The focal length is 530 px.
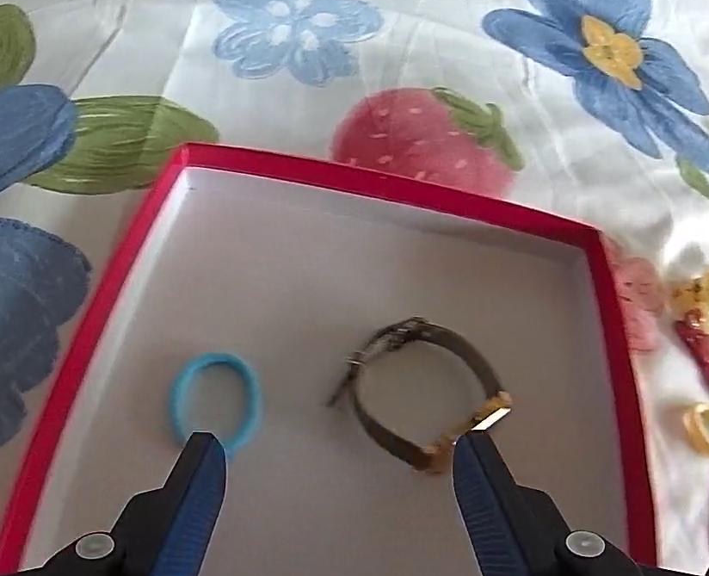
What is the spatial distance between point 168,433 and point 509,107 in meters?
0.29

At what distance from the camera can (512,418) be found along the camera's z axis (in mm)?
206

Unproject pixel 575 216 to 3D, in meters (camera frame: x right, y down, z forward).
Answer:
(0.131, -0.043, 0.294)

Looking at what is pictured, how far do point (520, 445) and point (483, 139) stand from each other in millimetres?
189

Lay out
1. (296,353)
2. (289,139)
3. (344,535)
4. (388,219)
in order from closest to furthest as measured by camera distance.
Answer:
(344,535), (296,353), (388,219), (289,139)

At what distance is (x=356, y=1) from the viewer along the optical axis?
0.34 metres

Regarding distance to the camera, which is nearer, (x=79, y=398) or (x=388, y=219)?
(x=79, y=398)

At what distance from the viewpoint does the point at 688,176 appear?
1.227ft

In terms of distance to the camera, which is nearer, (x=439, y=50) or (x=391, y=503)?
(x=391, y=503)

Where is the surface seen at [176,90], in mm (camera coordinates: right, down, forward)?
(-101, -114, 280)

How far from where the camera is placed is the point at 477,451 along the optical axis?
10.2 cm

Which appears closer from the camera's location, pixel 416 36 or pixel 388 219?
pixel 388 219

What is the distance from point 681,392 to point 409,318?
0.16 meters

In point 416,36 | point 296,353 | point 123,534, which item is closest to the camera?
point 123,534

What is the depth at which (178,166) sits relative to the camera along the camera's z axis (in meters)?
0.23

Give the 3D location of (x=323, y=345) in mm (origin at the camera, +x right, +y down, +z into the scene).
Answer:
(-13, 23, 212)

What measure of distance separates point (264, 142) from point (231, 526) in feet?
0.66

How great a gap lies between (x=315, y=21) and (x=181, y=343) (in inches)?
9.47

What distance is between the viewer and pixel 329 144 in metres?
0.29

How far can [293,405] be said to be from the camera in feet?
0.64

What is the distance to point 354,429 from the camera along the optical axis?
192 mm

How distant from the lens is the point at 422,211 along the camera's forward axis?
25.6cm
